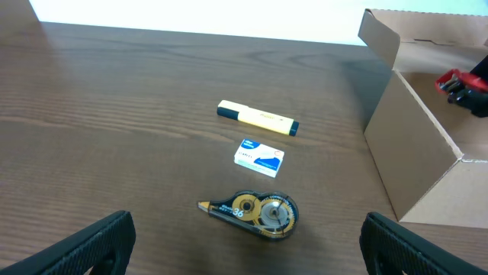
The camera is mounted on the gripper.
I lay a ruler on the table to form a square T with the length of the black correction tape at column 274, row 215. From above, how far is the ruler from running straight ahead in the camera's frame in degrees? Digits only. 6
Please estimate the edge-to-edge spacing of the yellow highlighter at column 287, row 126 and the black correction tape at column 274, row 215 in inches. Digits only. 4.0
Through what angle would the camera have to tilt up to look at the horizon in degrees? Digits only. 44
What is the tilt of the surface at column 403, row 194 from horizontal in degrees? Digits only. 88
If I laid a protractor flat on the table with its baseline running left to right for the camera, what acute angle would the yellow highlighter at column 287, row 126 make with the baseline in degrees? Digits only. 21
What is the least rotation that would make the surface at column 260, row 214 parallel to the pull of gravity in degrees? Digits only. 80
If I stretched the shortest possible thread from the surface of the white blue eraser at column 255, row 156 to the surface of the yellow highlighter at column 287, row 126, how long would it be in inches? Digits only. 1.7
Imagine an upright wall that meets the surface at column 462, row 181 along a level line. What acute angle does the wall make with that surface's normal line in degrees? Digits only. 89
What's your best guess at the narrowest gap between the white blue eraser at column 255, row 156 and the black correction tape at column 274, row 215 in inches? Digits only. 1.2
